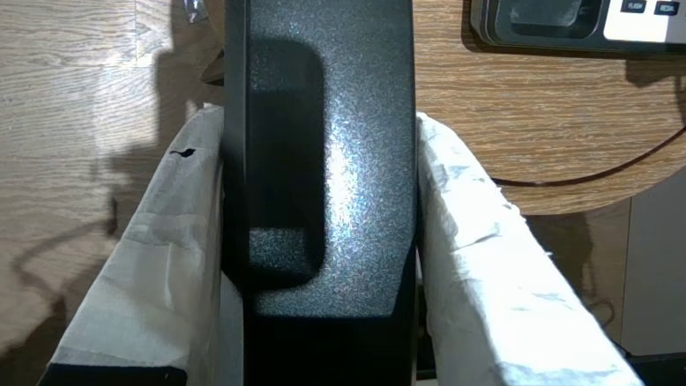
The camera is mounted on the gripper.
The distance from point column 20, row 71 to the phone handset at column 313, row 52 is 81 cm.
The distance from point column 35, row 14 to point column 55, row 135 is 18 cm.
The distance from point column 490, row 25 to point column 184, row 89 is 62 cm.
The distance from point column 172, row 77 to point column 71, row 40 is 16 cm.
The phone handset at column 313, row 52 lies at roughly 10 cm from the camera.
